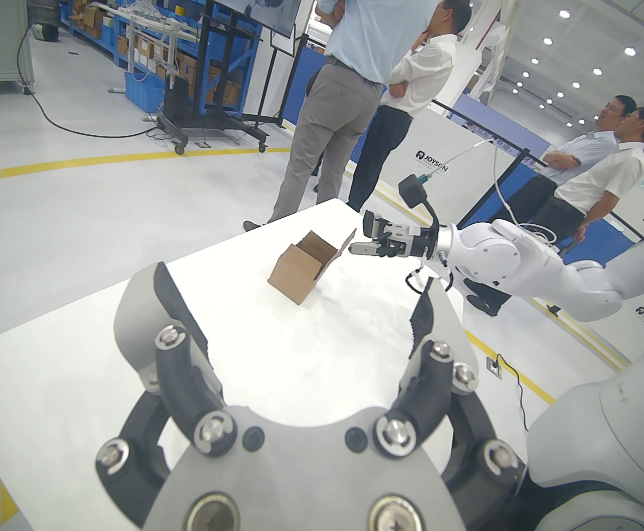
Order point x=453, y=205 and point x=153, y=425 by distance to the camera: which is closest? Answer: Point x=153, y=425.
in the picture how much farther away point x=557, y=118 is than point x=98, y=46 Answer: 0.85 m.
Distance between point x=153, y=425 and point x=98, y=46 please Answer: 5.67 m.
